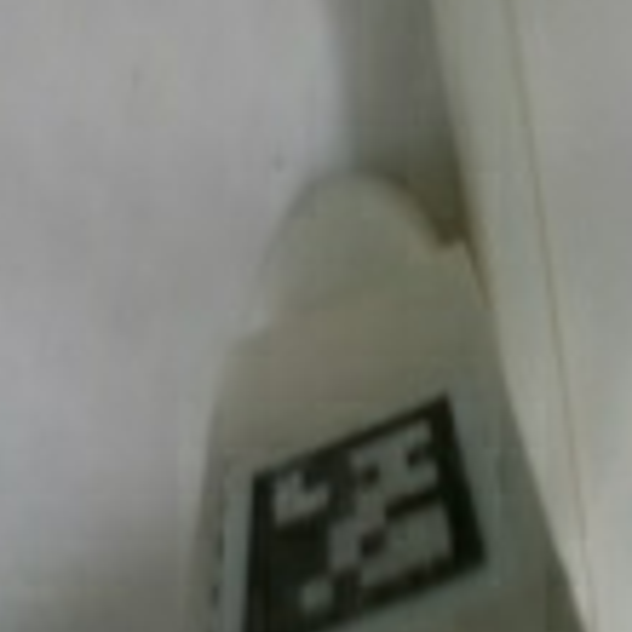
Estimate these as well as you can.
**Question:** depth from camera for the leg @ (382,531)
Use m.
**Answer:** about 0.082 m

**Question:** Looking at this photo, what's the depth of the spot at (606,140)? Use m.
**Answer:** about 0.106 m

**Question:** Order the spot at (203,89) and the spot at (370,336) by distance to the camera: which is closest?
**Answer:** the spot at (370,336)

**Question:** how far is it the leg @ (382,531) to the spot at (71,324)
Use m.
**Answer:** about 0.071 m

